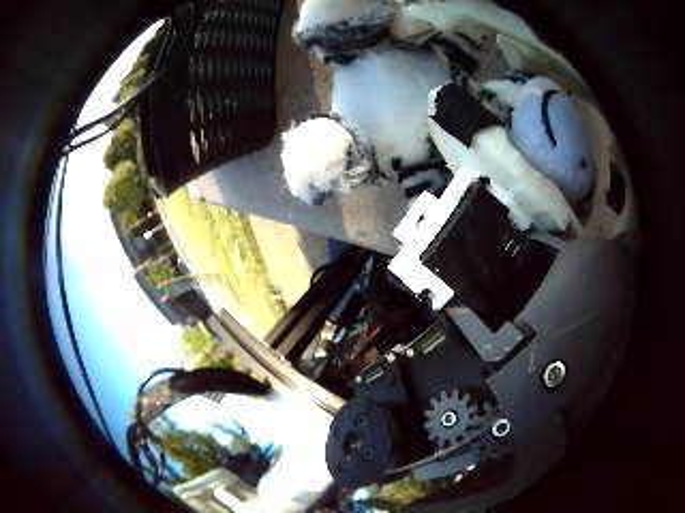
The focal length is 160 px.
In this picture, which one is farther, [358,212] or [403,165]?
[358,212]

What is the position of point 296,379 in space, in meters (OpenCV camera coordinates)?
(-0.067, 0.188, 0.196)

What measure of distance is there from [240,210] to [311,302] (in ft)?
0.836

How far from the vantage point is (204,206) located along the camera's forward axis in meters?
1.867

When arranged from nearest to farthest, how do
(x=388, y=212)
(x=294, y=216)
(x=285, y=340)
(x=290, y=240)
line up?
1. (x=388, y=212)
2. (x=285, y=340)
3. (x=294, y=216)
4. (x=290, y=240)

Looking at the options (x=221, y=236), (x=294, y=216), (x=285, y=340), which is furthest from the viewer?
(x=221, y=236)

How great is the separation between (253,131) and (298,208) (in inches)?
4.62

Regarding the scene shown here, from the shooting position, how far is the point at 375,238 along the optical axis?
194mm

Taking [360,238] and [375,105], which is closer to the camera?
[375,105]

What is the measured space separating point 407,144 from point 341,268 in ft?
0.791

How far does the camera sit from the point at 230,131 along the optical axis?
4.38 inches

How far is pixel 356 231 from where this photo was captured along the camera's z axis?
202 millimetres

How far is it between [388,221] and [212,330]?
0.356 meters

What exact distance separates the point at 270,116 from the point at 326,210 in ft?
0.446

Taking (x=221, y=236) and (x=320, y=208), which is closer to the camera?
(x=320, y=208)

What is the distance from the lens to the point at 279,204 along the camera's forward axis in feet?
0.787

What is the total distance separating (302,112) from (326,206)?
4.48 inches

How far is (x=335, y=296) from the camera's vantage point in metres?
0.276

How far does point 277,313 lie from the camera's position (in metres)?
2.458

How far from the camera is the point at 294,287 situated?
1.615 metres

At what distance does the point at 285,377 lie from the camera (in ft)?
0.647

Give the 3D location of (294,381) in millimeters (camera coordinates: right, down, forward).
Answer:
(-70, 190, 194)

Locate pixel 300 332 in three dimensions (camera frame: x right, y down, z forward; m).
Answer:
(-0.058, 0.113, 0.212)
